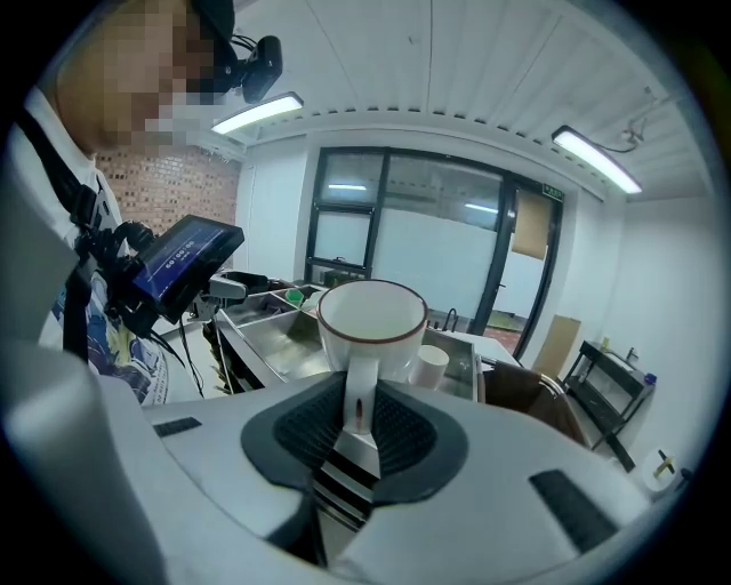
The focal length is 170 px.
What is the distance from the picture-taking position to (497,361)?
1.425 feet

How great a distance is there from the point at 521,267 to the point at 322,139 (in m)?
3.165

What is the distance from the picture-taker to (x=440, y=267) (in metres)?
2.120

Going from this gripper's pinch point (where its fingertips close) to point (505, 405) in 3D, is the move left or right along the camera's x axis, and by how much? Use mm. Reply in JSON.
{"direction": "right", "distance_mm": 466}

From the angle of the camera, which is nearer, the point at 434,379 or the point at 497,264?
the point at 434,379

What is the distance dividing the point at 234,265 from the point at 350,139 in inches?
106.64

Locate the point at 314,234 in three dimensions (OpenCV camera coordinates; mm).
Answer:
(-716, -769, 2430)

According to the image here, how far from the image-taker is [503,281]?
1901 millimetres

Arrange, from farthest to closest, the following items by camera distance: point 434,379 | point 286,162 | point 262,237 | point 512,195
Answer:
point 262,237 → point 286,162 → point 512,195 → point 434,379

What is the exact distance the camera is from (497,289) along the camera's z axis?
6.303 feet

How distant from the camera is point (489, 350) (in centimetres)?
139.3

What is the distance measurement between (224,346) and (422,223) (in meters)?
2.245

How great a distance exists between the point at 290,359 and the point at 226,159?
128.86 inches

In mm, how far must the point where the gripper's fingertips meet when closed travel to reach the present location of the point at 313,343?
456

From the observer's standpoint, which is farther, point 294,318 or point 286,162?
point 286,162

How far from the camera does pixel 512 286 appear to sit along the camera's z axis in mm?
1876

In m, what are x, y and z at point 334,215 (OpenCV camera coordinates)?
(-0.411, -1.010, 2.309)

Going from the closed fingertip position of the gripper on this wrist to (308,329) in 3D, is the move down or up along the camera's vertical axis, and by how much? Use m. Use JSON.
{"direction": "down", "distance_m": 0.088}

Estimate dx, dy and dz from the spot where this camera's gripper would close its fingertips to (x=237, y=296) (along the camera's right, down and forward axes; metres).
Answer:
(-0.222, -0.036, 0.165)

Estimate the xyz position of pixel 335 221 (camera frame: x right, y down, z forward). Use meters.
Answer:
(-0.395, -0.928, 2.323)

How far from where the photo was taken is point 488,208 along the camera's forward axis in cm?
180.2

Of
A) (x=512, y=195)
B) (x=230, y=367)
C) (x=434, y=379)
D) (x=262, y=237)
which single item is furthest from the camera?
(x=262, y=237)

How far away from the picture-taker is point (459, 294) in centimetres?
212.0

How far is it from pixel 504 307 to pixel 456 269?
0.897m

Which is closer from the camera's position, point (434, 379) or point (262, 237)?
point (434, 379)

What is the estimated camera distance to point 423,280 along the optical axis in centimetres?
220.8

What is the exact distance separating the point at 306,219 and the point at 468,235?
7.169 ft
